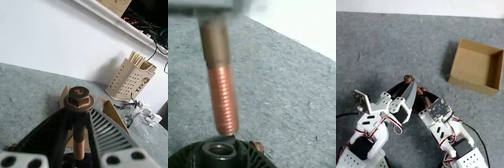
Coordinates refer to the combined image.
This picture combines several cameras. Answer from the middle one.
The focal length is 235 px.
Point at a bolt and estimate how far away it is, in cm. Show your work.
Pixel: (220, 97)
Endpoints: (211, 16), (230, 135)
Size in the image = √((230 - 211)² + (135 - 16)²) = 121 px
Real size ≈ 4.8 cm
Distance from the camera = focal length × real size / size in the image = 235 × 4.8 / 121 = 9.3 cm
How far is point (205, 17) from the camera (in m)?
0.09
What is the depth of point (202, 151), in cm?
10.5
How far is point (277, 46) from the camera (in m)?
0.43
